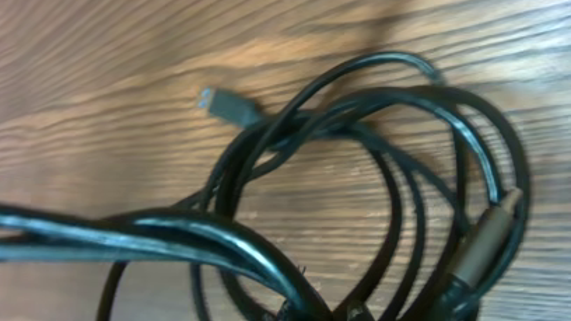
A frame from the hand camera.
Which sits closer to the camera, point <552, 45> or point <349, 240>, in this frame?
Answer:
point <552, 45>
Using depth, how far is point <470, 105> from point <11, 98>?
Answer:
346 mm
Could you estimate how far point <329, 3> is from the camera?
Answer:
192 mm
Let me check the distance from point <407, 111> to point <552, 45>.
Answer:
57 mm
